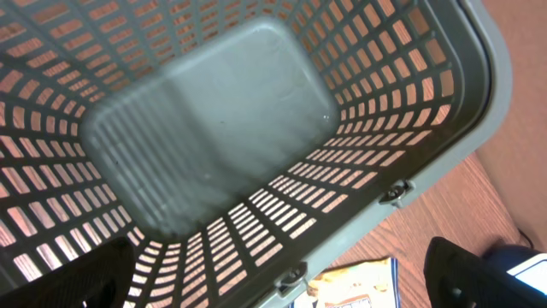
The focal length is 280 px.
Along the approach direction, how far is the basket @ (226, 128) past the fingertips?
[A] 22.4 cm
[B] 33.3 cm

B

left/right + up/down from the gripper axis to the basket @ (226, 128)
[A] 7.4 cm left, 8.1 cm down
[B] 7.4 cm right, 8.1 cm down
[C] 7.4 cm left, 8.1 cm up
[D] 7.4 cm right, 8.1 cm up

A

